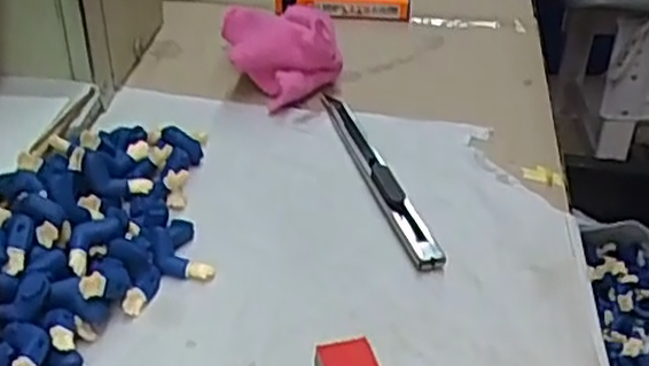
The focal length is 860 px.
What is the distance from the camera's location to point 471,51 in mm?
486

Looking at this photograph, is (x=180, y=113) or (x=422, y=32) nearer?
(x=180, y=113)

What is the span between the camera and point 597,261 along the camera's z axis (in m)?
0.671

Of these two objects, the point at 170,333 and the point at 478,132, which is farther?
the point at 478,132

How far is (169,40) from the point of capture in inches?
18.98

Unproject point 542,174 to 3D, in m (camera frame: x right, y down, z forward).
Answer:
(0.097, -0.004, 0.380)

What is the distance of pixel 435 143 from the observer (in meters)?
0.395

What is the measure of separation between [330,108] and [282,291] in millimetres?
128

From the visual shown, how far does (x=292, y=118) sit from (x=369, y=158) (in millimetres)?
55

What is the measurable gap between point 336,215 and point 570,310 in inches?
3.99

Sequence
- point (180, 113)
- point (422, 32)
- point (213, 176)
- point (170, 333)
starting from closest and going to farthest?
point (170, 333)
point (213, 176)
point (180, 113)
point (422, 32)

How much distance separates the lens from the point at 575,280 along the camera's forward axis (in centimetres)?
32.5

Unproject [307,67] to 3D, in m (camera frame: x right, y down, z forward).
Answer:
(-0.008, -0.057, 0.424)

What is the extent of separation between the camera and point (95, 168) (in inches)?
13.66

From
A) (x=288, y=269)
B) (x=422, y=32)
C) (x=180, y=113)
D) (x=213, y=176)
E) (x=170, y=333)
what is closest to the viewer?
(x=170, y=333)

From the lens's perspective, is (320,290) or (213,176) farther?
(213,176)

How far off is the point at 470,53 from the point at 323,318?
0.231 metres

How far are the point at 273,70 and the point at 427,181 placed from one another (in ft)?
0.342

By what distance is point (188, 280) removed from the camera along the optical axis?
32.1 centimetres

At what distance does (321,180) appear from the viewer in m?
0.377

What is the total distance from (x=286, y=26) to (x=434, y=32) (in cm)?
11.4

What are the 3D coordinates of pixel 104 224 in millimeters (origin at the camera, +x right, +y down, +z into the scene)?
(-81, 15, 319)

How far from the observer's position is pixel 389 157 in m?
0.378
